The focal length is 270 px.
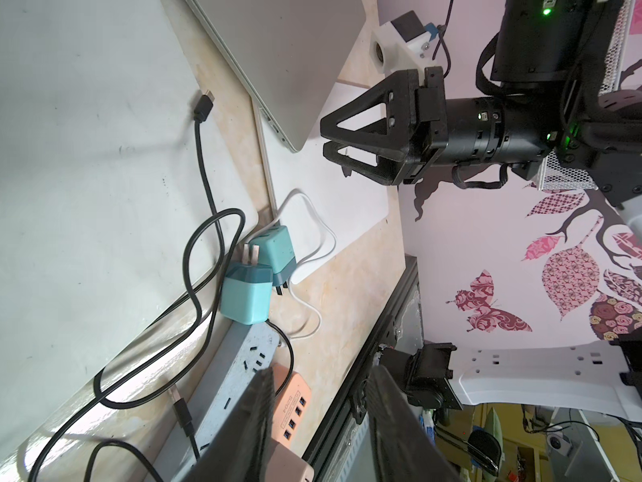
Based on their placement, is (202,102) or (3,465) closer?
(3,465)

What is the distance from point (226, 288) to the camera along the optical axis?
0.228m

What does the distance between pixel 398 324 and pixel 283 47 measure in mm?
553

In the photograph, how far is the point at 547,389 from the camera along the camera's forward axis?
0.330 meters

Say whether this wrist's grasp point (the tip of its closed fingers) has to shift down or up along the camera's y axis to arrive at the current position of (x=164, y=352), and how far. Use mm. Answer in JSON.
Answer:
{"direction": "down", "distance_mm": 28}

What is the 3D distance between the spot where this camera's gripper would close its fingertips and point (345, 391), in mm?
392

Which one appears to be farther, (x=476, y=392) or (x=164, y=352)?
(x=476, y=392)

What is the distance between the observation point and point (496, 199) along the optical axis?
2.007 feet

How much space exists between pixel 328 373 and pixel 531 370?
26.3 centimetres

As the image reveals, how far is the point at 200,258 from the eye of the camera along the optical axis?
207 mm

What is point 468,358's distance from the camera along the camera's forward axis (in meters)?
0.415

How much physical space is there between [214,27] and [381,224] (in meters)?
0.424

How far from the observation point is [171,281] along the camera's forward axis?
0.189 meters

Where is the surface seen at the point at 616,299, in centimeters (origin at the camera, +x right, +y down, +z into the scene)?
(62.8, 11.7, 58.2)

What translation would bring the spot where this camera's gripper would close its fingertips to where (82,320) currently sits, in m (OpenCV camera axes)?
(-0.132, -0.007, 0.052)

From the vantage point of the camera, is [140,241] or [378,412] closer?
[378,412]

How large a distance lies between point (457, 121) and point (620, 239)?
573mm

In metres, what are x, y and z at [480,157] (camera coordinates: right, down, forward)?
(0.144, -0.071, 0.244)

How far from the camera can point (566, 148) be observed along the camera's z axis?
0.221 m

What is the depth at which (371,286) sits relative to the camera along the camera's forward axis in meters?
0.521

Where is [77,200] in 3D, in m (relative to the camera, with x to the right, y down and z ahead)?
(-0.133, -0.021, 0.145)

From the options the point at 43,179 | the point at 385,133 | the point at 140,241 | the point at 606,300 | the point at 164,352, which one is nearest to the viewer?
the point at 43,179

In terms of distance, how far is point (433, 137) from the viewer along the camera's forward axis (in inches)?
8.43

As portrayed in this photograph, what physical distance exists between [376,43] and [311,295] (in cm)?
28.0

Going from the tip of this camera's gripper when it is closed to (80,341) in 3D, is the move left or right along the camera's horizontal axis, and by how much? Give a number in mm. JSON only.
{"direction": "left", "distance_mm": 132}

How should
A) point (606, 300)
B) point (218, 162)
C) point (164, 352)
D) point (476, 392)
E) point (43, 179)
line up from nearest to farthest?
point (43, 179)
point (164, 352)
point (218, 162)
point (476, 392)
point (606, 300)

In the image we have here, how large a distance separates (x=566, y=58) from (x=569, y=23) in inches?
0.85
